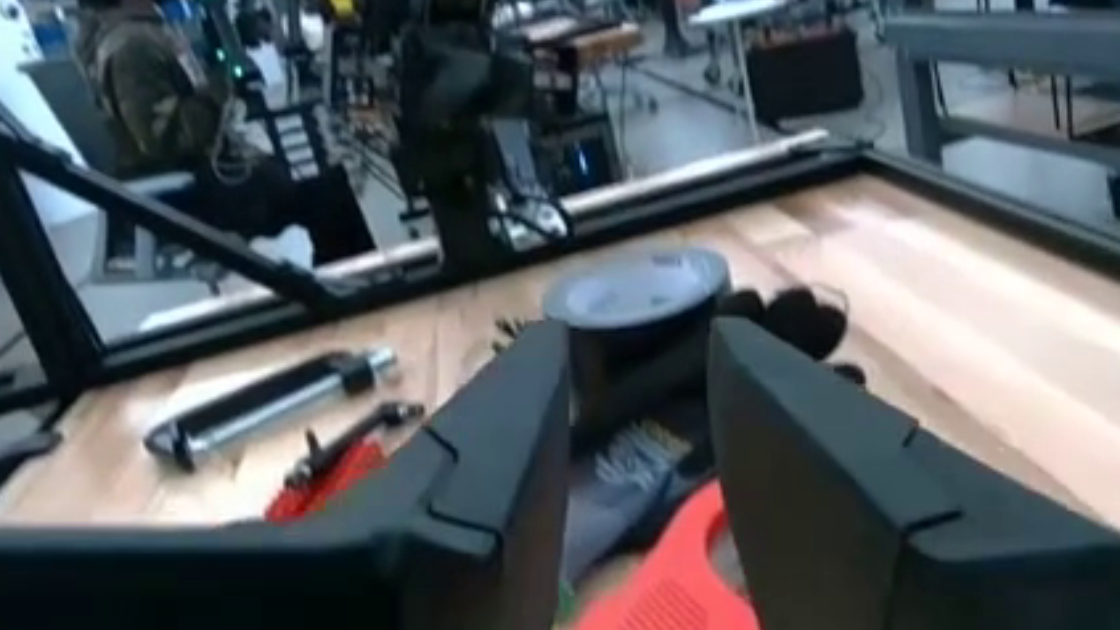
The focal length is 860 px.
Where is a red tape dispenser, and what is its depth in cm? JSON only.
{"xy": [326, 467], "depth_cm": 47.9}
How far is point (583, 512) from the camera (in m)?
0.381
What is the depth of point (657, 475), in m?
0.397
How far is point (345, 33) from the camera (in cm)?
57.2
